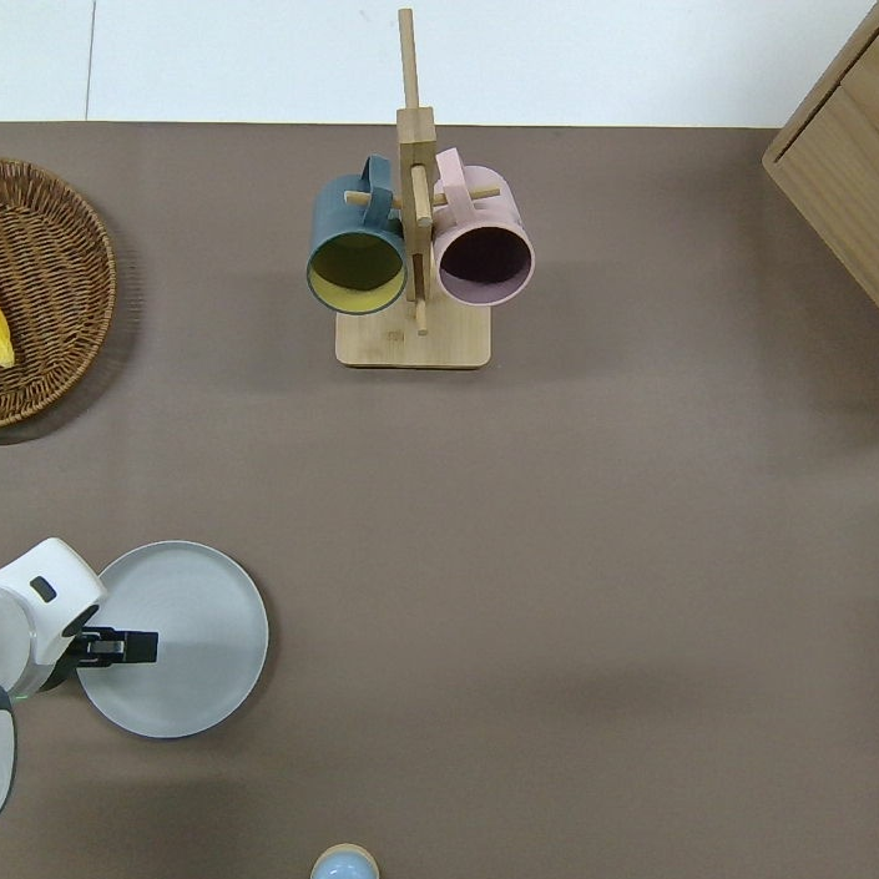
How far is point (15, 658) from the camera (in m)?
0.600
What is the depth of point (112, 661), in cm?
75.8
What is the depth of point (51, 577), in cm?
64.2
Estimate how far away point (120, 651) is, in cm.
72.2
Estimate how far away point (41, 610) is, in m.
0.631
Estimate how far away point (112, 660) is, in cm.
75.8
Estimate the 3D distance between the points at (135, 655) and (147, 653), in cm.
3.3
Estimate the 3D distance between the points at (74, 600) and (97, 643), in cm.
10.4
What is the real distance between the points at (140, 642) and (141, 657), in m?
0.014
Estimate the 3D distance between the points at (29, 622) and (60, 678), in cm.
9.5
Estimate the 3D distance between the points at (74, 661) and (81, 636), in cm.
2.1
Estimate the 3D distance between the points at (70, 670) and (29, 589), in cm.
9.9
